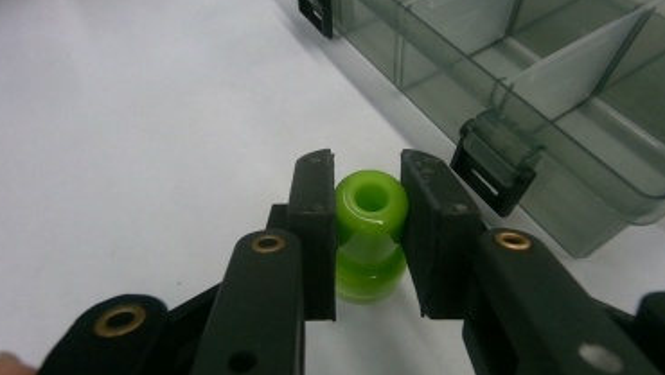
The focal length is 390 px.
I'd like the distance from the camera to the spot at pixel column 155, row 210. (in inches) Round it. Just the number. 6
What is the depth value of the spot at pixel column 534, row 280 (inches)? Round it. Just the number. 2
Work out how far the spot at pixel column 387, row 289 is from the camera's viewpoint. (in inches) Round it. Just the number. 4
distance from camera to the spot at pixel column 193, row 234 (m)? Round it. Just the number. 0.14
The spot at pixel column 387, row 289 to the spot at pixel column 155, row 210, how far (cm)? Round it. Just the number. 10
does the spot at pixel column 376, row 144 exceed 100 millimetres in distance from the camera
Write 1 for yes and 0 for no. 1
